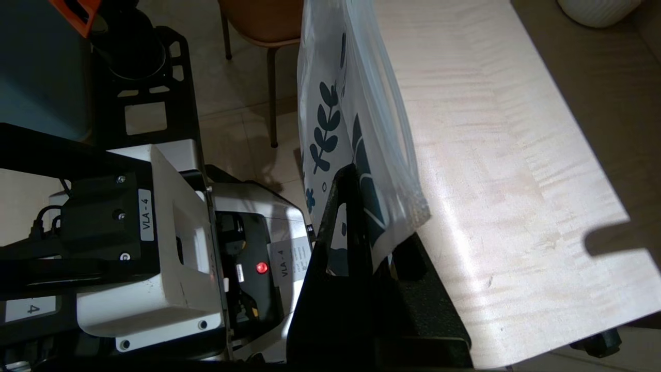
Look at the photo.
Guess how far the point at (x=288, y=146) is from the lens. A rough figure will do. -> Approx. 119 cm.
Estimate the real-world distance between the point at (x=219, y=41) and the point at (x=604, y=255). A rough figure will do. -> Approx. 140 cm.
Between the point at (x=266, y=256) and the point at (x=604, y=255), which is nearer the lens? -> The point at (x=604, y=255).
